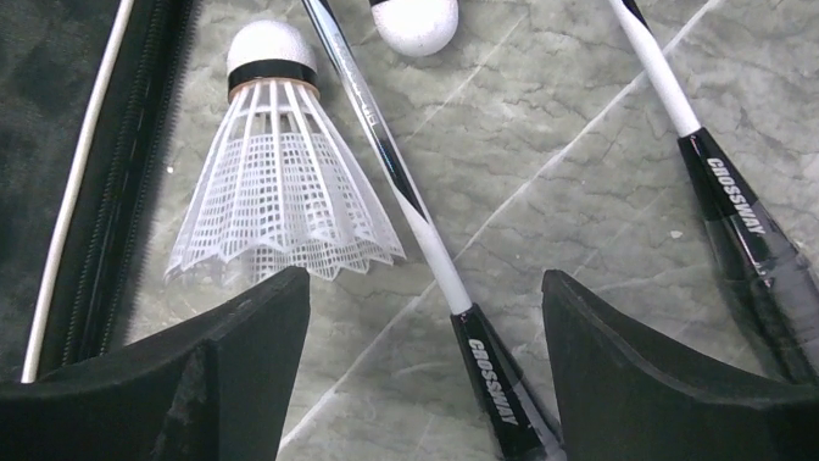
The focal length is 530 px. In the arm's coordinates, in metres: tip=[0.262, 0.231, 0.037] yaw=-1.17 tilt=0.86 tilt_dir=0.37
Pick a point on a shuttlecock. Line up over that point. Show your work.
Shuttlecock: at (284, 210)
Where the gripper would land: (423, 269)
Offset right in the image ~ -0.032 m
Offset up in the image ~ 0.020 m
Image right, in the arm's axes = (cos(yaw), sin(yaw)) = (cos(-1.17), sin(-1.17)) = (0.390, -0.921)
Image up, in the arm's axes = (-sin(yaw), cos(yaw)) = (0.921, 0.390)
Move = offset right * image right + offset up * image up = -0.032 * (0.390, -0.921) + 0.020 * (0.921, 0.390) = (0.006, 0.037) m
New position = tip + move = (0.262, 0.231) + (0.006, 0.037) = (0.268, 0.268) m
Distance to move = sqrt(0.006**2 + 0.037**2) = 0.037 m
Lined up before the move (within 0.02 m)? 0.037 >= 0.02, so no
